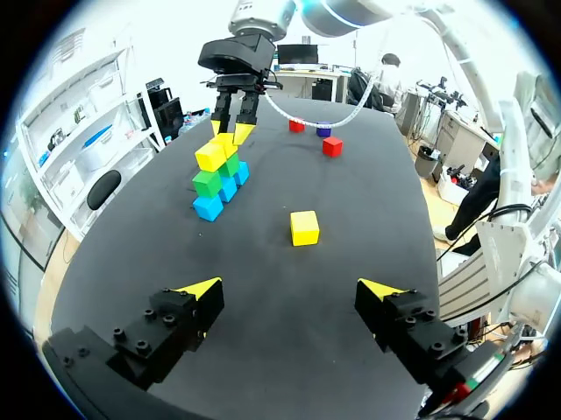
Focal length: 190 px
Query: Suppose the picture is spun 180°: on which side of the green cube @ (207, 183) does the yellow cube @ (304, 227) land, left or right?
Result: Left
Query: Wedging a spacer between the yellow cube @ (304, 227) and the green cube @ (207, 183), should it be placed just right or left of the yellow cube @ (304, 227) in the image?
Result: Left
Query: If the camera's view of one object were obstructed by the other after lining them up, which would be doing the obstructing, the yellow cube @ (304, 227) or the red cube @ (331, 143)?
Result: The yellow cube
